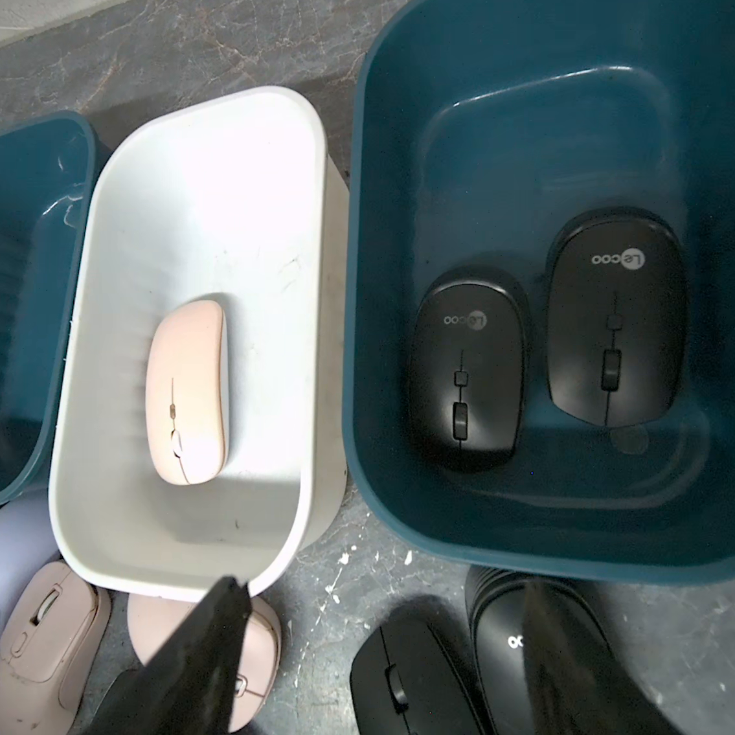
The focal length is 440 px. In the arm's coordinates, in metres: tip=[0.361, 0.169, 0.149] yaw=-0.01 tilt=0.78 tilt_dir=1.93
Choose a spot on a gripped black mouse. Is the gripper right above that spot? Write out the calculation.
Gripped black mouse: at (407, 691)
Spot straight below the gripper: (454, 547)
Gap right in the image ≈ -0.033 m
Gap up in the image ≈ -0.067 m
Image right, in the arm's axes = (cos(yaw), sin(yaw)) = (cos(-0.01), sin(-0.01)) = (1.000, -0.010)
Image up, in the arm's axes = (-sin(yaw), cos(yaw)) = (0.010, 1.000)
Move = gap right * image right + gap up * image up = -0.033 * (1.000, -0.010) + (-0.067) * (0.010, 1.000) = (-0.034, -0.067) m
Goal = tip + move = (0.361, 0.169) + (-0.034, -0.067) = (0.327, 0.102) m
Distance to move = sqrt((-0.034)^2 + (-0.067)^2) = 0.075 m
Lined up (within 0.02 m)? 0.075 >= 0.02, so no
